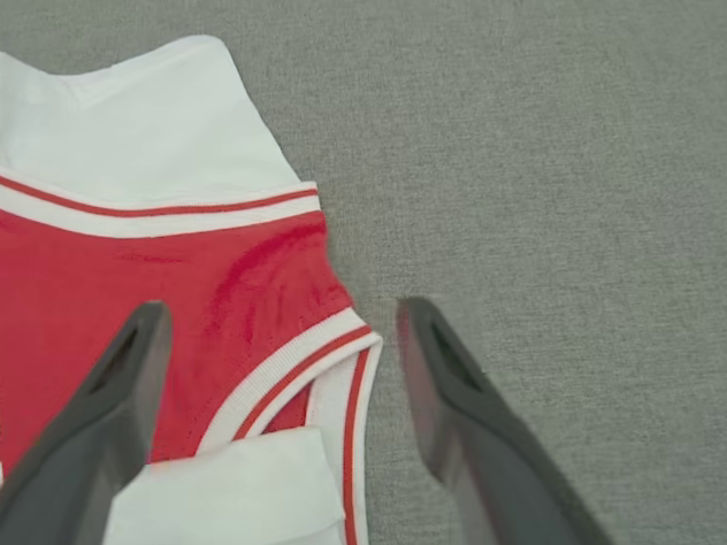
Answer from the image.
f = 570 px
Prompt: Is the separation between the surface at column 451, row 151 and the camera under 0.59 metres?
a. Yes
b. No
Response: a. Yes

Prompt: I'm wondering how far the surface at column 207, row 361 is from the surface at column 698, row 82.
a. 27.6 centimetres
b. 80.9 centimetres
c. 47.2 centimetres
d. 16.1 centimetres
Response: a. 27.6 centimetres

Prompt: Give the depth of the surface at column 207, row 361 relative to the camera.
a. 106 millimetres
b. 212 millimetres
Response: b. 212 millimetres

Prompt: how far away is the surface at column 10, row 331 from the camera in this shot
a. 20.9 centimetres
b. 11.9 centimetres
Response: a. 20.9 centimetres

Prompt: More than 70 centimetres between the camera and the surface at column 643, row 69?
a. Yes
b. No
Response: b. No

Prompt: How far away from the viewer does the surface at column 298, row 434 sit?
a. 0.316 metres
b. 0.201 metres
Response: b. 0.201 metres

